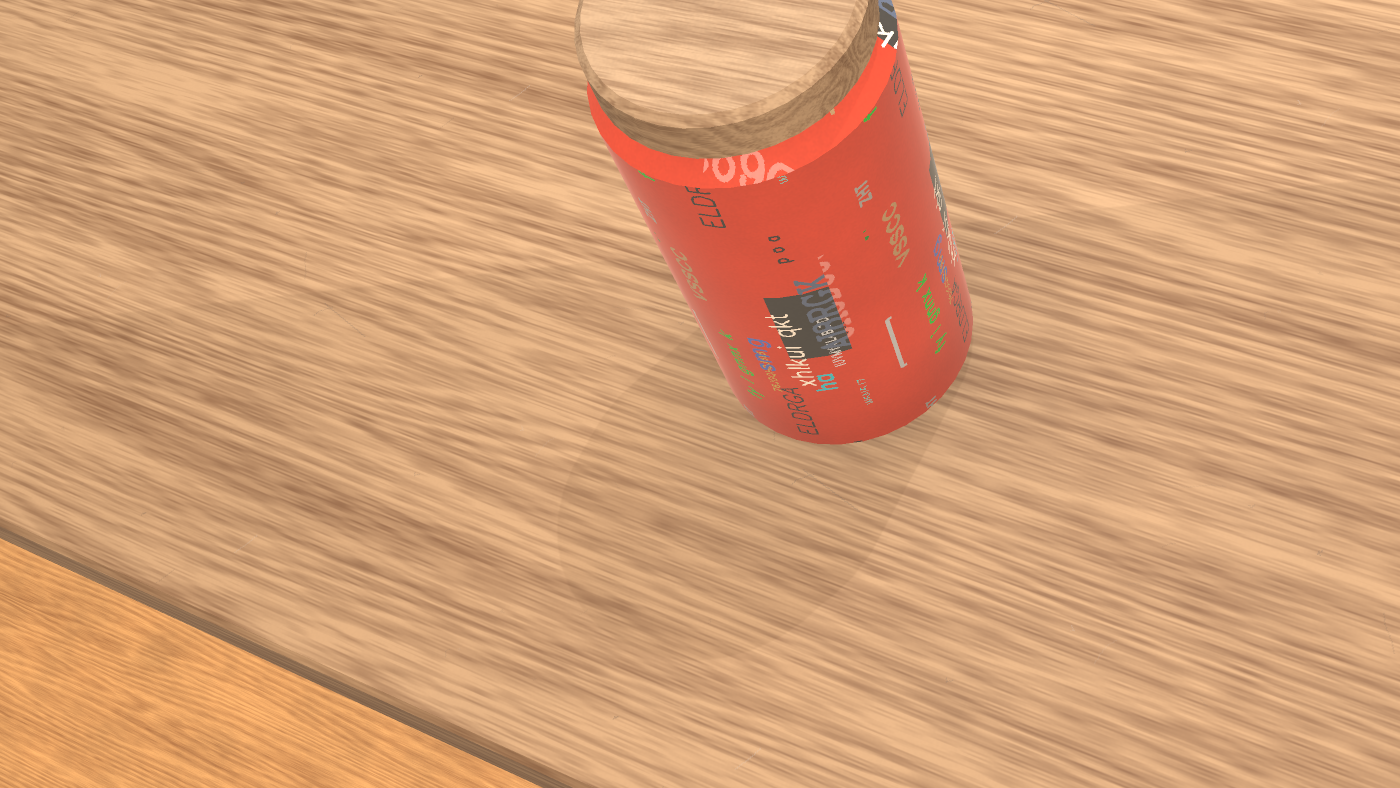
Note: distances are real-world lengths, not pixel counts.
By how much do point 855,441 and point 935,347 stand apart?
0.119ft

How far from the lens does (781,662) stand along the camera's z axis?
485mm

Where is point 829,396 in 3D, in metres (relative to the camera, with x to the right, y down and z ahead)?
(0.033, 0.001, 0.481)

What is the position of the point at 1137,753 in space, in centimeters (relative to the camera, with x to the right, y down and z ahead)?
(10.6, 8.7, 45.0)

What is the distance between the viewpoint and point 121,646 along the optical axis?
144.8 cm

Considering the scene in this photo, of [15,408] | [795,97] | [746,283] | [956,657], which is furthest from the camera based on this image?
[15,408]

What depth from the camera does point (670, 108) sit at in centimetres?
38.9

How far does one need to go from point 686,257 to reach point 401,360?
0.508 feet

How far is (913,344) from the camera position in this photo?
0.475 meters

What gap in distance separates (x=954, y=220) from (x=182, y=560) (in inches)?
9.70

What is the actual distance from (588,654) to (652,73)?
17.5cm

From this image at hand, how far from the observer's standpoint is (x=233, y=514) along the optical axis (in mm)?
553

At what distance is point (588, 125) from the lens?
1.930ft

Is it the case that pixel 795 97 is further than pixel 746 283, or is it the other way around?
pixel 746 283

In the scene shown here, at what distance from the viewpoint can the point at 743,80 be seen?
1.271ft

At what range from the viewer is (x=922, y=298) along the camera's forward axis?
46.5 centimetres

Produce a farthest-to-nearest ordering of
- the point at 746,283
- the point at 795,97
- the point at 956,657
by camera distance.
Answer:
1. the point at 956,657
2. the point at 746,283
3. the point at 795,97

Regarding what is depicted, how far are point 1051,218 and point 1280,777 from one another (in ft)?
0.557

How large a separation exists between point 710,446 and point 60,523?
0.204 metres

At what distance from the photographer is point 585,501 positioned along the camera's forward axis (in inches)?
20.61

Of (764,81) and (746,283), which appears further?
(746,283)

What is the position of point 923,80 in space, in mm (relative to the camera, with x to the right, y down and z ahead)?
(67, -94, 562)

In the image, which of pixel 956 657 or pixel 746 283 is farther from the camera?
pixel 956 657
